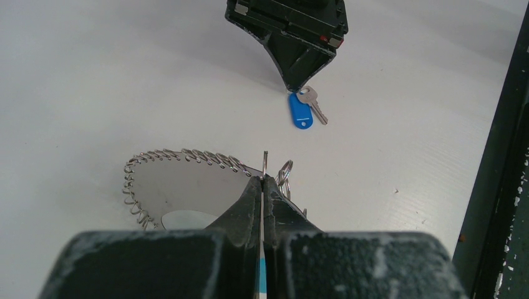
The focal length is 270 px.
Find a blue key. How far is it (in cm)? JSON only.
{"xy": [300, 109], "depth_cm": 31.0}
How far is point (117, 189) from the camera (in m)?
0.274
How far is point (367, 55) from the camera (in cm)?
34.4
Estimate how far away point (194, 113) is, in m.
0.309
